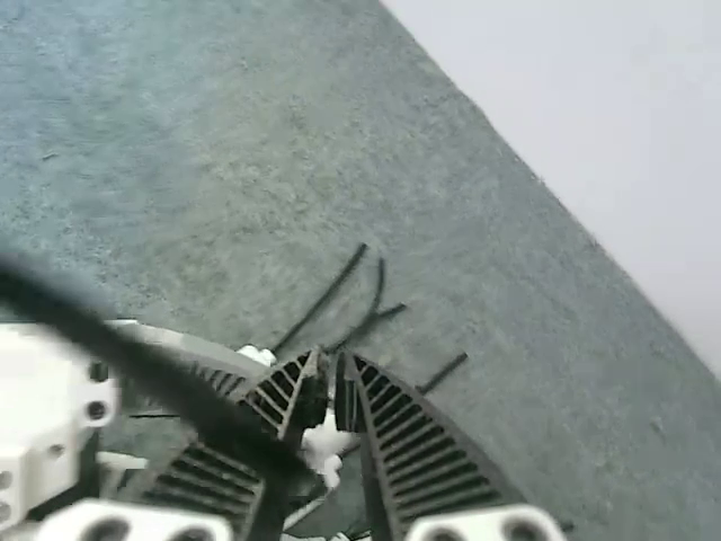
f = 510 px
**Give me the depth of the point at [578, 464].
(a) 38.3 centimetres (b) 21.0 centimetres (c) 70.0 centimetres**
a

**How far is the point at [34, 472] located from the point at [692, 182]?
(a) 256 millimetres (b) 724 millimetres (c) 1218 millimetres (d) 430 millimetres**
d

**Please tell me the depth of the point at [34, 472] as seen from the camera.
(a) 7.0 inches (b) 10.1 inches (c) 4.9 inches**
c

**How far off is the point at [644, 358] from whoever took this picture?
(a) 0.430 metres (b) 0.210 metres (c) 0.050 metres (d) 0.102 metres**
a

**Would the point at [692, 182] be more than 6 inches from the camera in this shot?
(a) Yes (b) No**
a

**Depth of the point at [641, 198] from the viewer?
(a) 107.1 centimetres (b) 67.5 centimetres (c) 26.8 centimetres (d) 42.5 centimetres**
d

